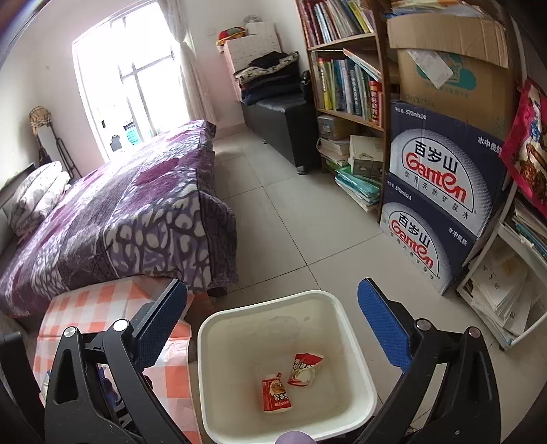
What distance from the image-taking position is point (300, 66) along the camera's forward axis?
1304 millimetres

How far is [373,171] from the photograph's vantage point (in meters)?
0.692

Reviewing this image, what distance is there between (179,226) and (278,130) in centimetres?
90.5

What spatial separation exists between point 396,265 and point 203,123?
147.3cm

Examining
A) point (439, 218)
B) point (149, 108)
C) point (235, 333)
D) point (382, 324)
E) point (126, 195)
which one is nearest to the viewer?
point (382, 324)

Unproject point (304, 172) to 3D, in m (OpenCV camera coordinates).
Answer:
(0.173, -0.283, 1.159)

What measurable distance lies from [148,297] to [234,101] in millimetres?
2257

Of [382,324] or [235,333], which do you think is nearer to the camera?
[382,324]

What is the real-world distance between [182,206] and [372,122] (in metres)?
0.644

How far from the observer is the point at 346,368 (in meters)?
0.277

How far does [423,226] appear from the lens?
0.494 m

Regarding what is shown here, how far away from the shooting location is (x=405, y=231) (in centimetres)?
58.1

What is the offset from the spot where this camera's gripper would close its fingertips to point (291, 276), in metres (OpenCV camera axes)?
(0.056, 0.135, 0.532)

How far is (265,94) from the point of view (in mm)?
1353

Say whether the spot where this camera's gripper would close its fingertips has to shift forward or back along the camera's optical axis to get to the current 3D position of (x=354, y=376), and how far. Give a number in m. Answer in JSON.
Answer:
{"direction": "forward", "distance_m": 0.104}

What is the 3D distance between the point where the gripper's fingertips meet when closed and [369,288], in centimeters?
5.9

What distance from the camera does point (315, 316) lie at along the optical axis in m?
0.344

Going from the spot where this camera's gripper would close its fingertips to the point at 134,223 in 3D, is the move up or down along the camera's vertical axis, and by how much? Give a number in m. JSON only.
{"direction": "up", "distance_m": 0.036}

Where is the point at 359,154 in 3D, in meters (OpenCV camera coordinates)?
(0.310, -0.247, 0.689)

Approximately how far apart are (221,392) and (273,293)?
1.294 feet

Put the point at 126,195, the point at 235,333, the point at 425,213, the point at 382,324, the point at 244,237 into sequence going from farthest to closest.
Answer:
the point at 244,237 > the point at 126,195 > the point at 425,213 > the point at 235,333 > the point at 382,324

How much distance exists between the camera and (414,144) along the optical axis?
44.1 cm

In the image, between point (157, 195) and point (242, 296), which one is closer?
point (157, 195)

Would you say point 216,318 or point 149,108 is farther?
point 149,108

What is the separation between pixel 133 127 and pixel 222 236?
252.2cm

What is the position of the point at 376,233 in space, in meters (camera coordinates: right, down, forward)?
(0.386, 0.040, 0.723)

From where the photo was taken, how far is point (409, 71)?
0.344 meters
